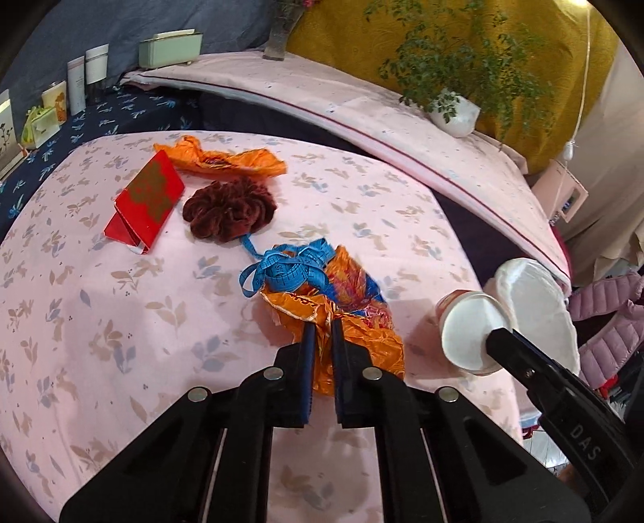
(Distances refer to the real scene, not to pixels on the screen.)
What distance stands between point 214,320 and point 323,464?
129 mm

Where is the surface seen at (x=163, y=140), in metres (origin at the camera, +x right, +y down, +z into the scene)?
(-0.251, -0.191, 0.297)

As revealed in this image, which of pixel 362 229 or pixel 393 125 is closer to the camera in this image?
pixel 362 229

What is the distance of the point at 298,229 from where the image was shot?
0.24 metres

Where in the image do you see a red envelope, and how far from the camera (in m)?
(146,201), 0.171 m

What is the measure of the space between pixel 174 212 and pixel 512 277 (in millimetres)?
444

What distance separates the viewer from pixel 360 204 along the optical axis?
0.30 meters

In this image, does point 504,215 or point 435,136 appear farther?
point 435,136

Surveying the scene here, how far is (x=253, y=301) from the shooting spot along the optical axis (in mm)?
185

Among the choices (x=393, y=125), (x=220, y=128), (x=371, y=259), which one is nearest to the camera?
(x=371, y=259)

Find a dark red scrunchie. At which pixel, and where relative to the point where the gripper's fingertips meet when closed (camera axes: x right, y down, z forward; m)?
(230, 209), offset (-0.083, -0.081, 0.078)

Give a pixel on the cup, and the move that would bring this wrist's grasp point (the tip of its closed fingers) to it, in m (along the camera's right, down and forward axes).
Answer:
(470, 329), offset (0.094, 0.009, 0.004)

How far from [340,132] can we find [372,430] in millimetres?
433

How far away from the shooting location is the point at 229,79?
40.7 cm

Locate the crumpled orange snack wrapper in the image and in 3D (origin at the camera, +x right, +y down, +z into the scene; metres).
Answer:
(354, 317), at (0.018, 0.032, 0.138)

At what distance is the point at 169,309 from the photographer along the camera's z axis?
0.519 feet

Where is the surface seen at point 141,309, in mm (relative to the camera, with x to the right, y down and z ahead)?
(-139, 37, 149)

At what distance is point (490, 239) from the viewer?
428 millimetres

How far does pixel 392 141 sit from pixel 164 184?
0.36m

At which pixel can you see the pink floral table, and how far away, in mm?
(120, 321), 138 mm

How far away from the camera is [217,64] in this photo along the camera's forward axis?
0.54 meters

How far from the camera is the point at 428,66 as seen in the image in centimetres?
47.2

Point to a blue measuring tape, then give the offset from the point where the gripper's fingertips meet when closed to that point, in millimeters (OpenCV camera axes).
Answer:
(289,270), offset (-19, -30, 11)
